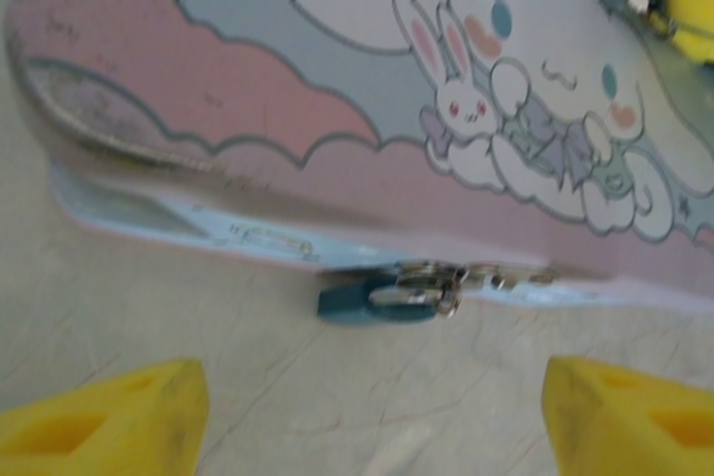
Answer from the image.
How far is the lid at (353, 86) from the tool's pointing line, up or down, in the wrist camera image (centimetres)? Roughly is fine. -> 6 cm up
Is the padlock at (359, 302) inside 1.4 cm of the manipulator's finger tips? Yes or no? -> no
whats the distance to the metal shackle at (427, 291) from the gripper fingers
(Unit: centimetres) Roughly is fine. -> 3 cm
